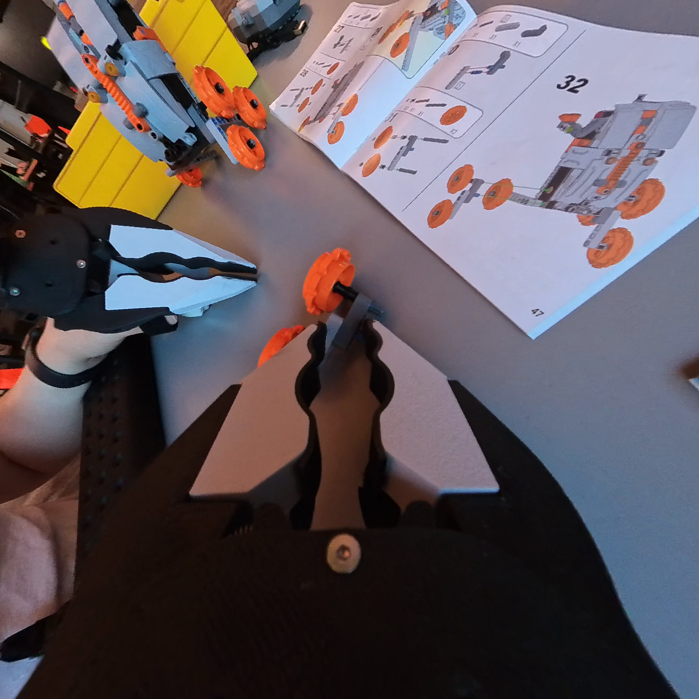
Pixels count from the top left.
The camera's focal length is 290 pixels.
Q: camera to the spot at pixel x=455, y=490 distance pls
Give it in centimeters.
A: ~6.4 cm
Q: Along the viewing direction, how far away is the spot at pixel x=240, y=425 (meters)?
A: ~0.080 m
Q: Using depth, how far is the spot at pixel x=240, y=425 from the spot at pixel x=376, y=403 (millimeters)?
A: ~81 mm
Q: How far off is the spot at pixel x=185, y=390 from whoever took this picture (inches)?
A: ~9.7 in
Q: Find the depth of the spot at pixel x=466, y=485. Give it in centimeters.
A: ~6.5 cm
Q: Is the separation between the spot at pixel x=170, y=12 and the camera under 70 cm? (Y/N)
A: Y
